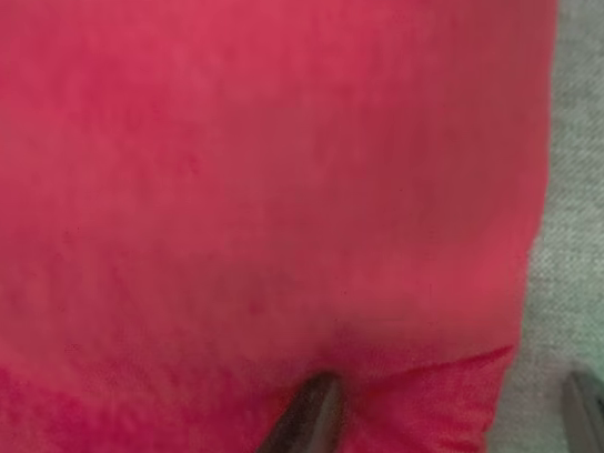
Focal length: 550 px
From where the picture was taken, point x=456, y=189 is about 0.090 m away.
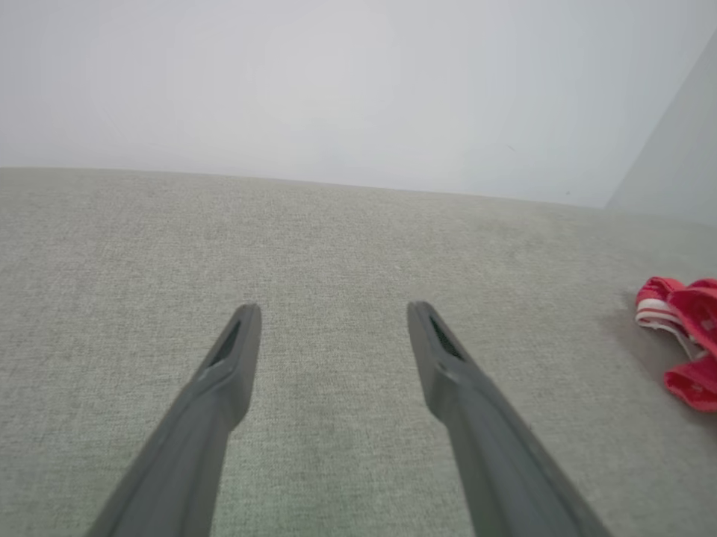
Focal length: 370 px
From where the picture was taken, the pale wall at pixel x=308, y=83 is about 0.470 m away.
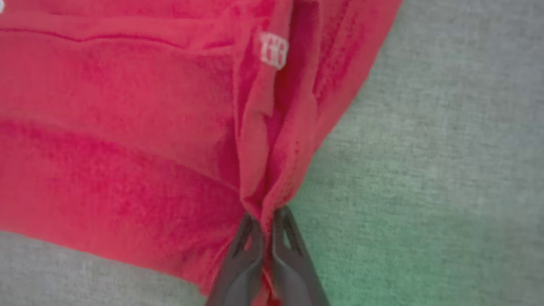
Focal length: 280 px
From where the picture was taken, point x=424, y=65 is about 0.096 m away.
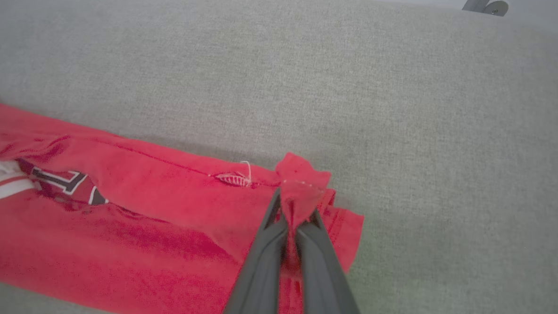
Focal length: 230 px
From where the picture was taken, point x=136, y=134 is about 0.222 m away.
